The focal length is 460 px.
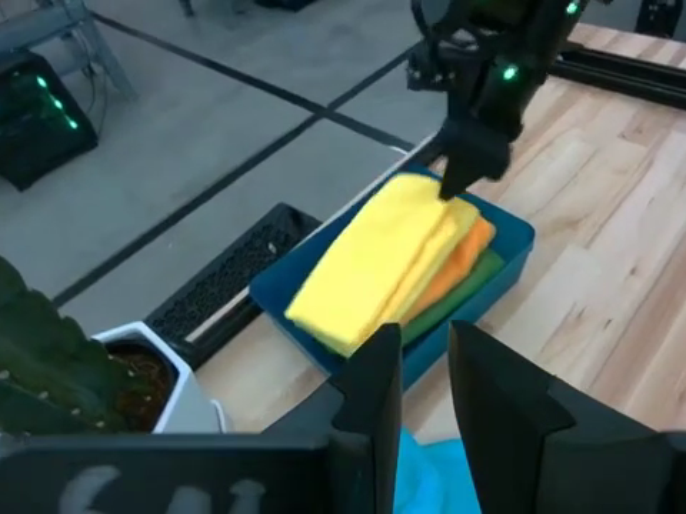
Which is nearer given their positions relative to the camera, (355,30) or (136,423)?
(136,423)

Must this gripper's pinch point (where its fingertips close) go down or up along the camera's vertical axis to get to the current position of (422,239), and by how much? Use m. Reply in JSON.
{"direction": "up", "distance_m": 0.038}

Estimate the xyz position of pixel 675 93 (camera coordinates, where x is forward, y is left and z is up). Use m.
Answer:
(0.639, -0.488, 0.241)

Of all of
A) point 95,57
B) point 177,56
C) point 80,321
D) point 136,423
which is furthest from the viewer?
point 177,56

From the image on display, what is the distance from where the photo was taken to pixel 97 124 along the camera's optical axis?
9.161 feet

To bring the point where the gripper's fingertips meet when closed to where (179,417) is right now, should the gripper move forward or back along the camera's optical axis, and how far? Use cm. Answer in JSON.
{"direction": "forward", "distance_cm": 23.2}

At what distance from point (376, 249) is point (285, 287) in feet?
0.348

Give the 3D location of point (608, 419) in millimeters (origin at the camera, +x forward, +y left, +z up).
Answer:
(58, -35, -22)

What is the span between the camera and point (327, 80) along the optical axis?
2599 millimetres

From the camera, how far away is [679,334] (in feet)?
1.390

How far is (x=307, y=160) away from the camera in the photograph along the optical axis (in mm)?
2158

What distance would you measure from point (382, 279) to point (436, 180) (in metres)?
0.151

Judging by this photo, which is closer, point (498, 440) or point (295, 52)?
point (498, 440)

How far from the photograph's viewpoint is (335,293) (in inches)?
17.70

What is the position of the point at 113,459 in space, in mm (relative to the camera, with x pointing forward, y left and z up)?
(36, 17, -15)

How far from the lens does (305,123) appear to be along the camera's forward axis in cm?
237.6

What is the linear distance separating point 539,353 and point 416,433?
0.145 metres

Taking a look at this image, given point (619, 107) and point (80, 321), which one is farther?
point (80, 321)

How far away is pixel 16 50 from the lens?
7.697ft

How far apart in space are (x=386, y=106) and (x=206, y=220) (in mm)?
1034

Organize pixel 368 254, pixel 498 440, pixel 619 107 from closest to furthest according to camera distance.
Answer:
1. pixel 498 440
2. pixel 368 254
3. pixel 619 107

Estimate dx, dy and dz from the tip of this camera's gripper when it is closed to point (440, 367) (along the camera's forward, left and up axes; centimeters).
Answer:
(34.7, -7.9, -9.1)

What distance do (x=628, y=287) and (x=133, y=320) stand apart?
1.690m

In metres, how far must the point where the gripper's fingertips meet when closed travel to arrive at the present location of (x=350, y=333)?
0.309

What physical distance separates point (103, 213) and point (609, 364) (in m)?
2.283

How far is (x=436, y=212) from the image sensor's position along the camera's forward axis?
472 mm

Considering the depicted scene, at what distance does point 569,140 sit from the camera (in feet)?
2.094
